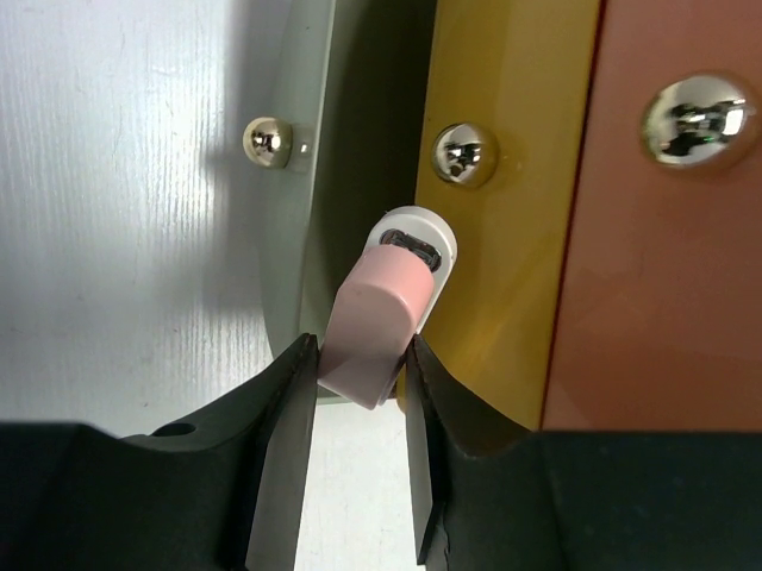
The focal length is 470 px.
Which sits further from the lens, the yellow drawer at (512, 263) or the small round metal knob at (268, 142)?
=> the small round metal knob
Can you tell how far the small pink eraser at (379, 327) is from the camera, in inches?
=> 4.8 inches
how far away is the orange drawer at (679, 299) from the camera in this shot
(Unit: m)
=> 0.106 metres
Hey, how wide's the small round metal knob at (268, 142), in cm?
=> 2.1 centimetres
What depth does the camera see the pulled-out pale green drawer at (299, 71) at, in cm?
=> 19.6 centimetres
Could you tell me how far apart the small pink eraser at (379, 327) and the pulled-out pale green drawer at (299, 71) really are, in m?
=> 0.130 metres
